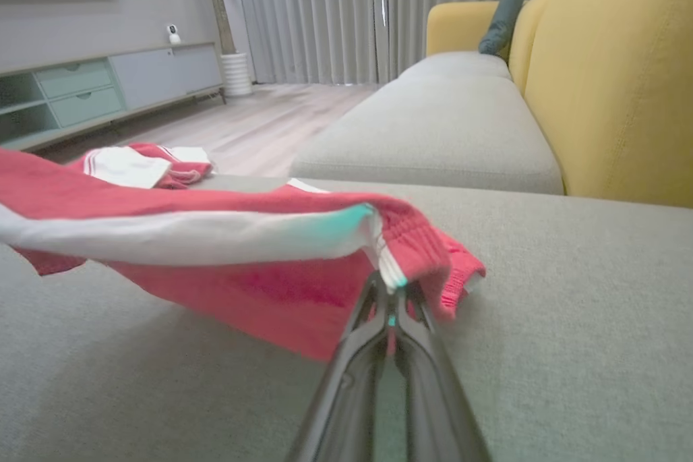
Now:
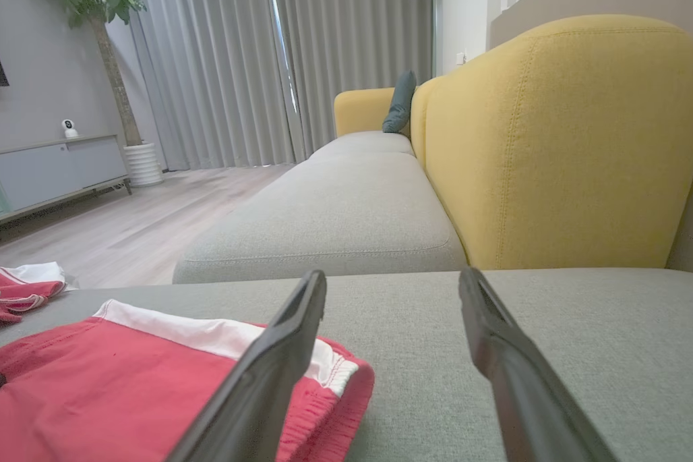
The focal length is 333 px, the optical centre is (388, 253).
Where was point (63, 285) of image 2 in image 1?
[211, 167]
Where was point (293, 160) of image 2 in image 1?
[376, 79]
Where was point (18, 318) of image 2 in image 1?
[185, 187]
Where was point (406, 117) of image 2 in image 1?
[507, 37]
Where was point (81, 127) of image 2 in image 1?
[182, 32]
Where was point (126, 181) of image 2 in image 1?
[221, 90]
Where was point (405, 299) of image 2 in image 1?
[516, 209]
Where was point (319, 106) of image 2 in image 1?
[409, 20]
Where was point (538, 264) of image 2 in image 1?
[646, 202]
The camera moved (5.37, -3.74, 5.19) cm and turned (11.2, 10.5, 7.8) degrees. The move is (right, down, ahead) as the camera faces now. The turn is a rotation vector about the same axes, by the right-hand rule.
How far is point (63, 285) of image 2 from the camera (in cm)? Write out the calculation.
Same point in image 1: (211, 167)
Lens distortion: too large to triangulate
Depth by eye ≈ 44.3 cm
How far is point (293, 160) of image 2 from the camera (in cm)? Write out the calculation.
Same point in image 1: (376, 79)
Lens distortion: small
Corrected for the turn = (376, 79) rotated by (-11.2, -10.5, -7.8) degrees = (299, 158)
Parallax in x = 299 - 293 = 6 px, too small to triangulate
Depth by eye ≈ 373.6 cm
